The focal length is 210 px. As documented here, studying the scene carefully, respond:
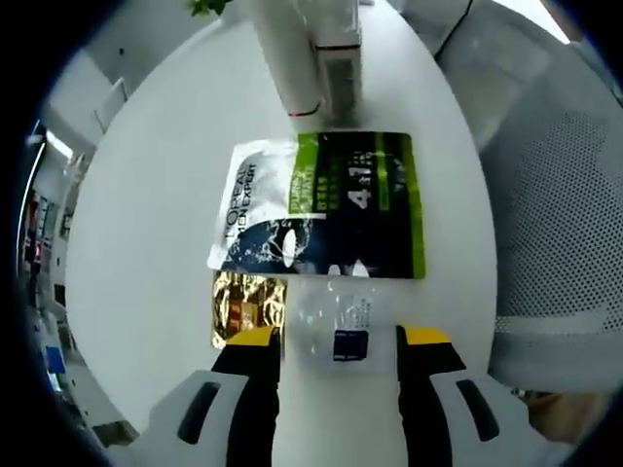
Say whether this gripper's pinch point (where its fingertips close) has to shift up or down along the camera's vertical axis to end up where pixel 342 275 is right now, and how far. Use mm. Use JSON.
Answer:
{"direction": "up", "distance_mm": 26}

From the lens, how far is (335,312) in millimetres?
130

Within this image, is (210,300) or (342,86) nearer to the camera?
(342,86)

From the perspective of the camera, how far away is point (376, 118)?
163 millimetres

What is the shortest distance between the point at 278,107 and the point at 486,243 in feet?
0.764

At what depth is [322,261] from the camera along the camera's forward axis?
0.136 m

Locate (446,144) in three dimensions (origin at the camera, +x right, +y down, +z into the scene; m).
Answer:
(0.103, -0.085, 0.150)

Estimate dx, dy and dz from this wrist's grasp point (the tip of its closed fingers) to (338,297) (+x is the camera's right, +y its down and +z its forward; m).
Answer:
(0.007, -0.012, 0.008)

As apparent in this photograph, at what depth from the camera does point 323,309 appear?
0.132m

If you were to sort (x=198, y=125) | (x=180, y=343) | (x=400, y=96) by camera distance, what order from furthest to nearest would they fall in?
(x=198, y=125) → (x=400, y=96) → (x=180, y=343)

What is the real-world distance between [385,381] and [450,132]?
0.713 ft

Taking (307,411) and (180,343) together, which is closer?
(307,411)

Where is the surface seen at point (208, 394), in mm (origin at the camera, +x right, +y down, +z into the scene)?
(-42, 54, 46)

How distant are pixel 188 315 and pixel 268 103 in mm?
229

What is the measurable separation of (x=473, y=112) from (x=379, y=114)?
11.9 centimetres

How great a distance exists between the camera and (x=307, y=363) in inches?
4.87

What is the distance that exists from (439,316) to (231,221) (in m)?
0.173

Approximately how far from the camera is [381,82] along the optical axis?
6.96 inches

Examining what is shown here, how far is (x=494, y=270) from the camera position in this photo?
122mm

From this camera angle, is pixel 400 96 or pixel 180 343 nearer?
pixel 180 343

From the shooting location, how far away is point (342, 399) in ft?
0.376

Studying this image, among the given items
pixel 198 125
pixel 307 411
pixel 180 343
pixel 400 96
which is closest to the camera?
pixel 307 411

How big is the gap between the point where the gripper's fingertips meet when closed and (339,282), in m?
0.025

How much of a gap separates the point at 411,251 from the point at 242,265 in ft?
0.397

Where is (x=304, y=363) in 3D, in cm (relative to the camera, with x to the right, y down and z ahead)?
(-1.9, 8.6, 12.4)

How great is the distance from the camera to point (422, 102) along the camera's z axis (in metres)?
0.165

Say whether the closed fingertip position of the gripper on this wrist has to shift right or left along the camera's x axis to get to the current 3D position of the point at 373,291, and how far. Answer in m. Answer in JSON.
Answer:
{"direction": "right", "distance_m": 0.030}
